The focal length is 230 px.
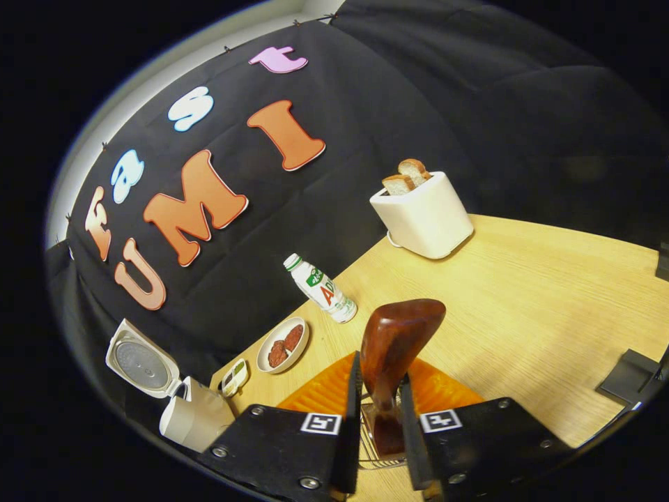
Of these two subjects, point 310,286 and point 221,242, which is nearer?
point 310,286

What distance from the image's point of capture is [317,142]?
0.662 metres

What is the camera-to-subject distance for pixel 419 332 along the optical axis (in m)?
0.073

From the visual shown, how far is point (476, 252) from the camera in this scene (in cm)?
34.6

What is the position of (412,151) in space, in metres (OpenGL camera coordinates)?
(0.270, 0.415, -0.702)

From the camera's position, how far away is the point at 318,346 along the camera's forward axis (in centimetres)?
44.9

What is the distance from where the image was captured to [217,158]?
618mm

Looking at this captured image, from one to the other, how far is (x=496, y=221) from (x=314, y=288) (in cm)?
40.2

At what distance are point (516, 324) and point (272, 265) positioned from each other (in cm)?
70.8

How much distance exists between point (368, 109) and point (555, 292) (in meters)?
0.806

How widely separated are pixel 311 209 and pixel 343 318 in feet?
1.405

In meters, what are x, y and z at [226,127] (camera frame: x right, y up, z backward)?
(-0.399, 0.477, -0.591)

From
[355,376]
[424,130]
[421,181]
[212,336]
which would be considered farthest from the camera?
[212,336]

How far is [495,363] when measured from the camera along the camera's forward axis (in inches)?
6.66

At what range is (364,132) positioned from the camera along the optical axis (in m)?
0.668

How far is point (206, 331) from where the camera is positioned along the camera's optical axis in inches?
30.22

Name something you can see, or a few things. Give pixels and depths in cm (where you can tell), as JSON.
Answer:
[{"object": "plate", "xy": [281, 345], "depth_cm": 53.3}, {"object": "wooden table", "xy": [538, 307], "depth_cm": 17.6}, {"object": "white toaster", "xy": [423, 213], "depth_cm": 34.7}, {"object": "small dish", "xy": [233, 376], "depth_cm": 56.3}, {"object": "small bottle", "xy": [320, 287], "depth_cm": 42.8}, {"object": "wire chopstick holder", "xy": [371, 446]}]

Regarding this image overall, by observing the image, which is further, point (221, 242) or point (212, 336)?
point (212, 336)
